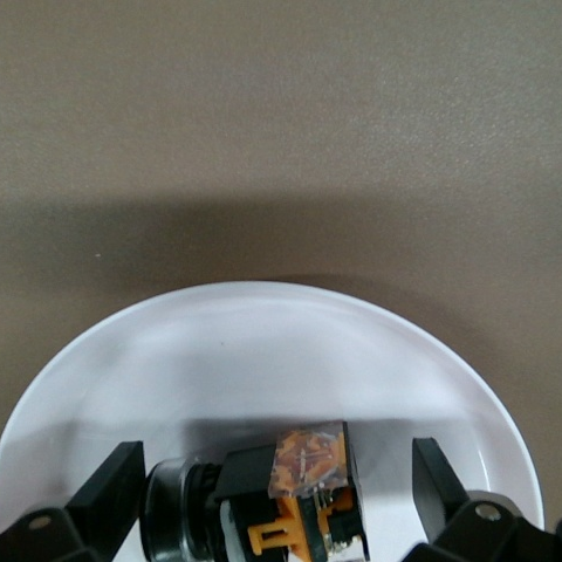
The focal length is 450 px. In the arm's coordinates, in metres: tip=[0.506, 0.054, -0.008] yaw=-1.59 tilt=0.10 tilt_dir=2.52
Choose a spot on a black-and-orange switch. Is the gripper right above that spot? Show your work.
Black-and-orange switch: pixel (288, 505)
Where the gripper would land: (278, 447)
Gap right in the image ≈ 0.007 m
Gap up in the image ≈ 0.002 m
Image right, in the arm's axes = (cos(yaw), sin(yaw)) = (cos(-1.59), sin(-1.59)) = (-0.019, -1.000)
Image up, in the arm's axes = (-sin(yaw), cos(yaw)) = (1.000, -0.019)
Move = gap right * image right + gap up * image up = 0.007 * (-0.019, -1.000) + 0.002 * (1.000, -0.019) = (0.002, -0.007) m
Goal = tip + move = (0.506, 0.054) + (0.002, -0.007) = (0.508, 0.047) m
Length of the move = sqrt(0.002^2 + (-0.007)^2) = 0.007 m
Lined up (within 0.02 m)? 0.007 < 0.02, so yes
